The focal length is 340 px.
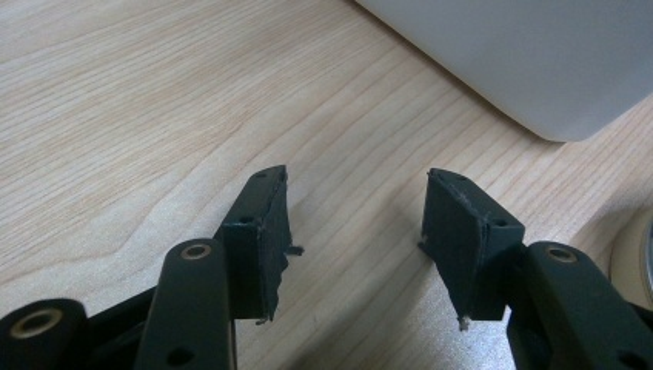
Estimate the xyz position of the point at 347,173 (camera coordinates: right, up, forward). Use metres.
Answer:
(0.007, 0.004, 0.118)

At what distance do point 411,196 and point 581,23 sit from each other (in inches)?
2.58

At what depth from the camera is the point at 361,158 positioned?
12.0 cm

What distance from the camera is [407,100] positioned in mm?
132

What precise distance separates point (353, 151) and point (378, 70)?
41 millimetres

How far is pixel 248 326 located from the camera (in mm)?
96

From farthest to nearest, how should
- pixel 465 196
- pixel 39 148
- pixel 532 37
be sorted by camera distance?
pixel 39 148, pixel 532 37, pixel 465 196

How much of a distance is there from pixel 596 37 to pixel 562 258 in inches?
2.42

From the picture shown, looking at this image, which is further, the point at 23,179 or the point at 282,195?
the point at 23,179

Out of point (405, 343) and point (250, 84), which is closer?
point (405, 343)

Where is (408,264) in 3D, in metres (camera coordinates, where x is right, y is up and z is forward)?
(0.026, -0.025, 0.104)

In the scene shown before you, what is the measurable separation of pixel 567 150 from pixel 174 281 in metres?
0.137

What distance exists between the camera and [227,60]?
5.51 inches

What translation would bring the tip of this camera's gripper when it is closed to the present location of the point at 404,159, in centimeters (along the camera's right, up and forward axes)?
(1.8, 1.7, 0.7)

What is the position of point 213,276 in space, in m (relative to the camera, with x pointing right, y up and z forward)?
(-0.021, -0.017, 0.061)

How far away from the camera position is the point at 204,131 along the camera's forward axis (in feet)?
0.408

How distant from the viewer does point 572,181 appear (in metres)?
0.118

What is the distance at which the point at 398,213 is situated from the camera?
112 mm

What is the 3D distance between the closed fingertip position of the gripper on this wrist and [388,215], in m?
0.012

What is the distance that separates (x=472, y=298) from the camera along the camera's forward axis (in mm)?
74

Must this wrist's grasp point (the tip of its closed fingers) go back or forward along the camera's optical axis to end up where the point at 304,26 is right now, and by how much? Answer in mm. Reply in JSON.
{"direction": "forward", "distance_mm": 36}

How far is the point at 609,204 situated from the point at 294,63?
5.01 inches

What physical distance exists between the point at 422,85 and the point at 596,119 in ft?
0.194

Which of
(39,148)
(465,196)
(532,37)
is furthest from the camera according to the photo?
(39,148)

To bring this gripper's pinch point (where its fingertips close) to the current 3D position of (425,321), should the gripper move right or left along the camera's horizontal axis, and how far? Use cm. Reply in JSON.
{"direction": "right", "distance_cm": 1.9}

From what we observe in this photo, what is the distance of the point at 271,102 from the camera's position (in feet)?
0.429

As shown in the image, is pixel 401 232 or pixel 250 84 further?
pixel 250 84
